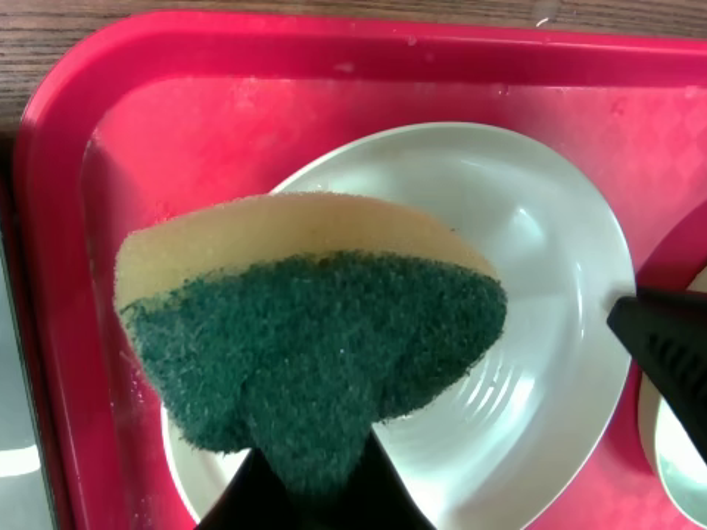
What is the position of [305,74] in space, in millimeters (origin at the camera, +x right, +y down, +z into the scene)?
(-15, -60, 149)

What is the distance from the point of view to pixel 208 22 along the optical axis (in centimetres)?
12.4

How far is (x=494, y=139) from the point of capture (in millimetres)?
165

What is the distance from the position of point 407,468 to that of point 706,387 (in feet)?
0.378

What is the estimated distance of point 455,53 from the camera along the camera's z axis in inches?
6.07

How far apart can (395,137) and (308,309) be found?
105mm

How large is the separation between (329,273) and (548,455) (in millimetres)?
197

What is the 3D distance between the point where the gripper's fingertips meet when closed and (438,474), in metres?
0.141

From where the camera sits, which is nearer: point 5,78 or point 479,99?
point 5,78

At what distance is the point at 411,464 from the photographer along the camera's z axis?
0.208 meters

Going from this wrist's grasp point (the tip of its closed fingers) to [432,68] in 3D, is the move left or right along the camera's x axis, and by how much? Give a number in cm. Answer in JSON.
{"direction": "right", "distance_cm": 3.3}

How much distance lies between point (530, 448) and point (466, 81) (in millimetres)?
160

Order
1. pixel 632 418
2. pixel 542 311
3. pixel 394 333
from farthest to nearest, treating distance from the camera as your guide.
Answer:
pixel 632 418
pixel 542 311
pixel 394 333

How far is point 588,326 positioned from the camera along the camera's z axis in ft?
0.694

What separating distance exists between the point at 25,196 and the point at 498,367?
7.22 inches

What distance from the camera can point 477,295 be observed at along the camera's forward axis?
0.247 feet

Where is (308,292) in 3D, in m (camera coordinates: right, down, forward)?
(-0.006, 0.004, 0.064)

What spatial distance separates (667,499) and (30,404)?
0.325 meters

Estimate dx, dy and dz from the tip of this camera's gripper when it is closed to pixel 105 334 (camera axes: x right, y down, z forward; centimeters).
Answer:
(-7.4, -1.1, 5.6)

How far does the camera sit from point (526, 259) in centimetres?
19.5

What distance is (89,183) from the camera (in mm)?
138

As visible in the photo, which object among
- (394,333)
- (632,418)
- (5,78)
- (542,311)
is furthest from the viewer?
(632,418)

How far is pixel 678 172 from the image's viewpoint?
0.705 ft

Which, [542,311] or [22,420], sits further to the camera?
[542,311]

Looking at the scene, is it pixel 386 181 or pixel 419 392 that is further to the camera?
pixel 386 181

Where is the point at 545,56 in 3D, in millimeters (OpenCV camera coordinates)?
(65, -70, 165)

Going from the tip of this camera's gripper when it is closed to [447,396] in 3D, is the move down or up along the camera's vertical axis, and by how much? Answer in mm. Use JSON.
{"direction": "down", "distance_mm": 21}
